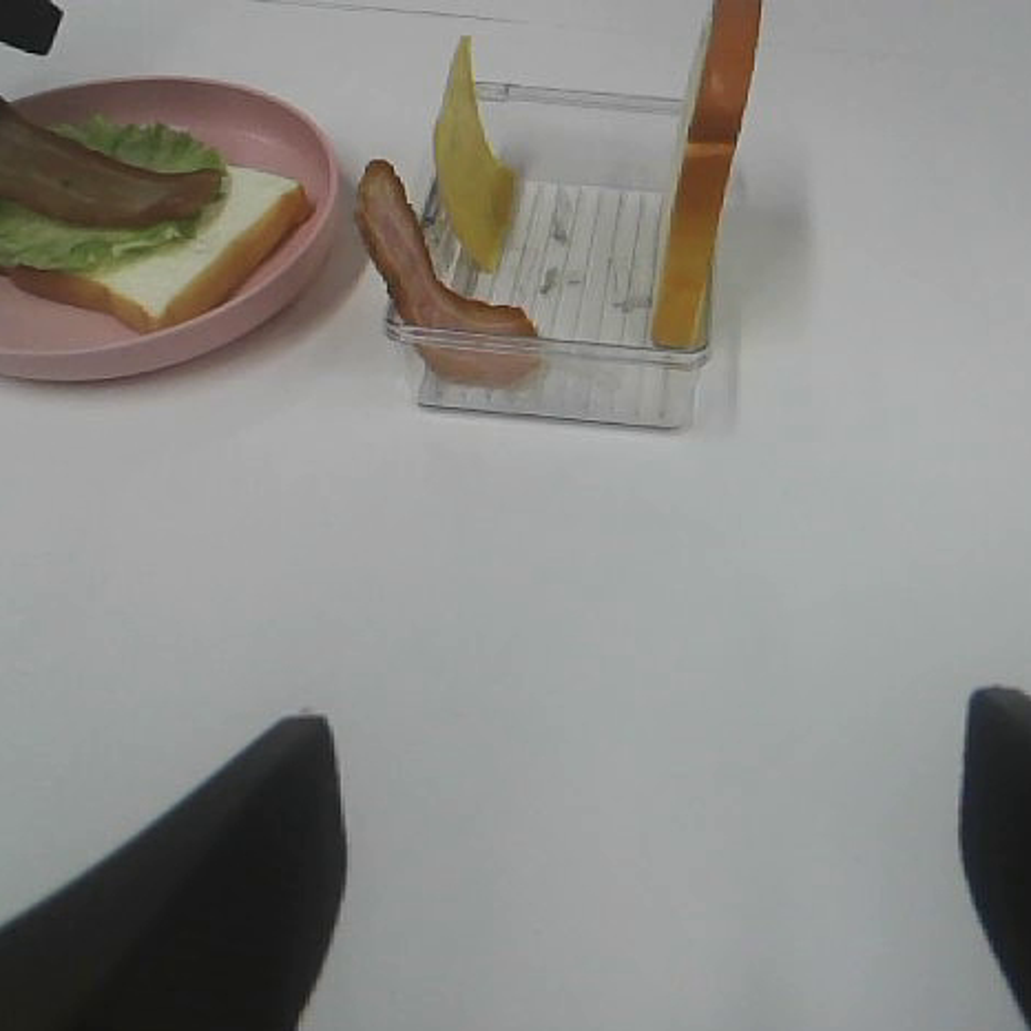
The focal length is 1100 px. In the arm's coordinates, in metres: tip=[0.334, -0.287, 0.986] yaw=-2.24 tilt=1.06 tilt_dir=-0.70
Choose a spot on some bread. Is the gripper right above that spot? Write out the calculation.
Bread: at (171, 286)
Where the gripper would land: below the image
Gap right in the image: about -0.182 m
Gap up in the image: about 0.324 m
Image right, in the arm's axes = (cos(yaw), sin(yaw)) = (cos(-2.24), sin(-2.24)) = (-0.620, -0.784)
Image up, in the arm's axes = (-sin(yaw), cos(yaw)) = (0.784, -0.620)
Move = gap right * image right + gap up * image up = -0.182 * (-0.620, -0.784) + 0.324 * (0.784, -0.620) = (0.367, -0.058) m
Goal = tip + move = (0.334, -0.287) + (0.367, -0.058) = (0.701, -0.345) m
Length of the move = sqrt(0.367^2 + (-0.058)^2) = 0.372 m
Lined up (within 0.02 m)? 0.372 >= 0.02, so no
